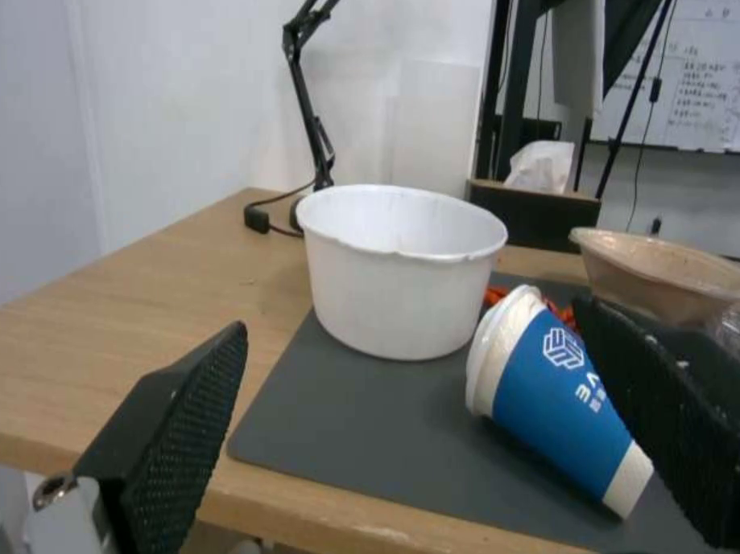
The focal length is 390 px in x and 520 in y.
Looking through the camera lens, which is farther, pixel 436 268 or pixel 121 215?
pixel 121 215

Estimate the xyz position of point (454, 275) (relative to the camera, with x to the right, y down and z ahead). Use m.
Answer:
(0.075, -0.001, 0.348)

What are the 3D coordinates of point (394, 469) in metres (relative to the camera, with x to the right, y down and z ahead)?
(0.018, 0.102, 0.274)

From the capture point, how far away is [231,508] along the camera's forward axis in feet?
0.823

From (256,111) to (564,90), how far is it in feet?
3.750

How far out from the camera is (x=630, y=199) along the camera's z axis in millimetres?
2607

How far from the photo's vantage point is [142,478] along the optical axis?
0.067 metres

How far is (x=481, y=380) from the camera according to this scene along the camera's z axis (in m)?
0.279

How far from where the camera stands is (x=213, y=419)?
0.092m

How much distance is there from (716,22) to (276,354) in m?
2.849

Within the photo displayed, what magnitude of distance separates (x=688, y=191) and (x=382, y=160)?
267.2 cm

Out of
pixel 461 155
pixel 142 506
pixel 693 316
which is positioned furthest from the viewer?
pixel 461 155

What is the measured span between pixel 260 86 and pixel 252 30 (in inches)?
3.21

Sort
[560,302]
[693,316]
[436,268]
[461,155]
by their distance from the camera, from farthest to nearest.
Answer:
[461,155] > [560,302] > [693,316] > [436,268]

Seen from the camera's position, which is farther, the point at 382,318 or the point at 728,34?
the point at 728,34

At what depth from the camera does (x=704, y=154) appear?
90.97 inches

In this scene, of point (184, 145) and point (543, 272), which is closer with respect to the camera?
point (543, 272)

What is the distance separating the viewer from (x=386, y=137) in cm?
81.3

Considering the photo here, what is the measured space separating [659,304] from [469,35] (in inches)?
19.31

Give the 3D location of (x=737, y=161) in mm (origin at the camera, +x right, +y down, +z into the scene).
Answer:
(2294, -544, 2409)

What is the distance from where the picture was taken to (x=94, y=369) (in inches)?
13.78

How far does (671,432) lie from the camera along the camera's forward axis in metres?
0.080

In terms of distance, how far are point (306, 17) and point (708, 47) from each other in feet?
8.393
